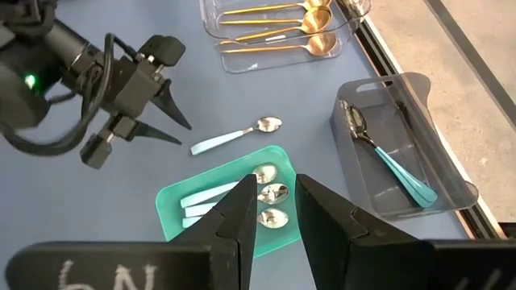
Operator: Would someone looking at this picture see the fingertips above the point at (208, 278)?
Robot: yes
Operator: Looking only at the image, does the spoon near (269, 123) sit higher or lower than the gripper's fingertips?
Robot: higher
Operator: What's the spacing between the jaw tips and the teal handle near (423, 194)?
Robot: 36.6 cm
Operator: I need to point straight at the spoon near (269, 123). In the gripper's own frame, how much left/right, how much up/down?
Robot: right: 1.1 cm / down: 6.8 cm
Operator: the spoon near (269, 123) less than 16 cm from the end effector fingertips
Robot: no
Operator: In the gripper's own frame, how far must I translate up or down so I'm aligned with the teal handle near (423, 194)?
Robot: down: 15.0 cm
